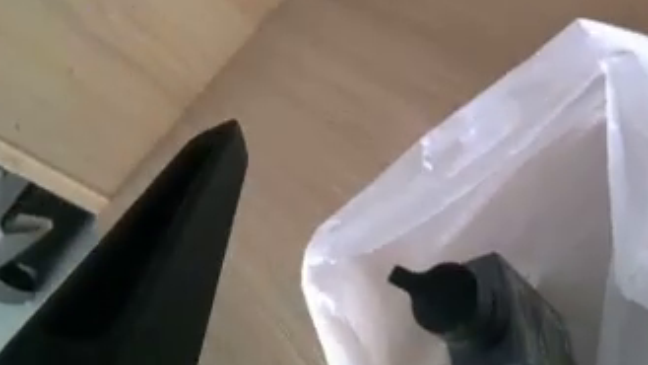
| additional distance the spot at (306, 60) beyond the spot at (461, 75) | 12.9 cm |
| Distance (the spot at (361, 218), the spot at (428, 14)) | 29.1 cm |
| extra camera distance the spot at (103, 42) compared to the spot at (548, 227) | 23.4 cm |
